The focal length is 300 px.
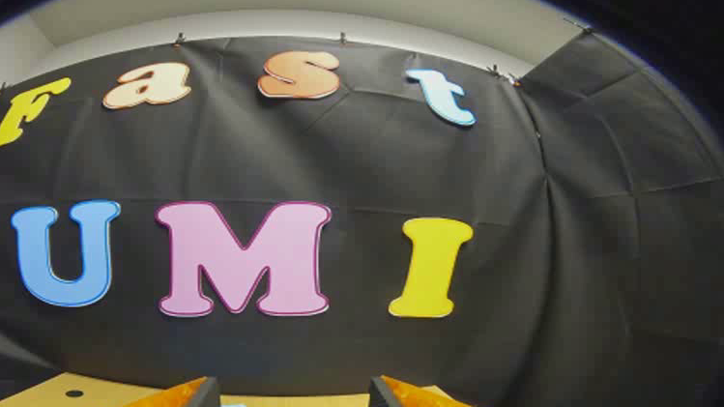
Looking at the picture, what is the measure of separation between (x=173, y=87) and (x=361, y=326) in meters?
0.823

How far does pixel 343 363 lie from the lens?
0.616 metres

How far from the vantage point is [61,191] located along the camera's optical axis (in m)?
0.417

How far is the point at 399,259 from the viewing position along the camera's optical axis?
0.664 meters

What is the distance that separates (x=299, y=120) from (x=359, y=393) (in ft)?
2.600

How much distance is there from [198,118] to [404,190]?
1.639ft

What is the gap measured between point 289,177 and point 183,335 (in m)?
0.477

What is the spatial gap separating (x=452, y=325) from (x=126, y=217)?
0.876 meters

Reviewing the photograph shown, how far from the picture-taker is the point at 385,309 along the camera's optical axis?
2.133 ft

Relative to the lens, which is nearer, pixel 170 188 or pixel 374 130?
pixel 170 188

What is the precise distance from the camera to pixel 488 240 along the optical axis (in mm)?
739

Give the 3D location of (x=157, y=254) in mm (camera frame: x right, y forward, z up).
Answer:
(-434, 507, -103)

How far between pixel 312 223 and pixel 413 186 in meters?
0.257

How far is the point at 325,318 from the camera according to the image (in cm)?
60.6

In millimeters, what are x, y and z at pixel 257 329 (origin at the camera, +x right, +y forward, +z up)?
(-226, 560, -310)

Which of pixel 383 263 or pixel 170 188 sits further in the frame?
pixel 383 263

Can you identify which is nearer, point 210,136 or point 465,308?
point 210,136

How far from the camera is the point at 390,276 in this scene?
2.152 feet

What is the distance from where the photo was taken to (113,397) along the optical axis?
1.187 ft

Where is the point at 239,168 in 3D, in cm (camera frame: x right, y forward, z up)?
(-24.7, 57.2, 9.2)

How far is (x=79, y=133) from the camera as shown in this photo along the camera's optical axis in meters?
0.449
